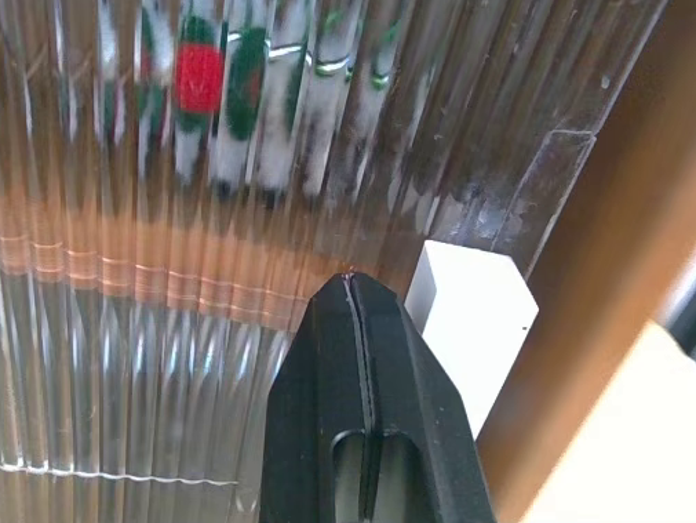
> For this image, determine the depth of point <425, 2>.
Its depth is about 0.093 m.
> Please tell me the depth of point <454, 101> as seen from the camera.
That's 0.103 m.
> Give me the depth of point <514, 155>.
0.110 m from the camera.
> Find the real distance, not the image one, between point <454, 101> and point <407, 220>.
Just about 0.025 m.
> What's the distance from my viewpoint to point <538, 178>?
About 0.113 m.
